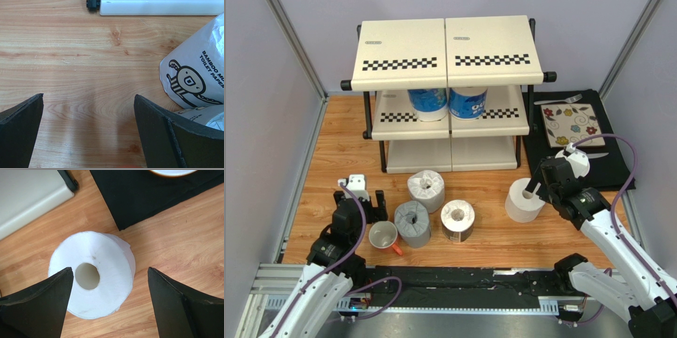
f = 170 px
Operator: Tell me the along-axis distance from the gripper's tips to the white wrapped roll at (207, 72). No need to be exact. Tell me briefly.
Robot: Approximately 3cm.
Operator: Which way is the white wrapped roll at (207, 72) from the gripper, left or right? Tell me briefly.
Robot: Right for the white wrapped roll at (207, 72).
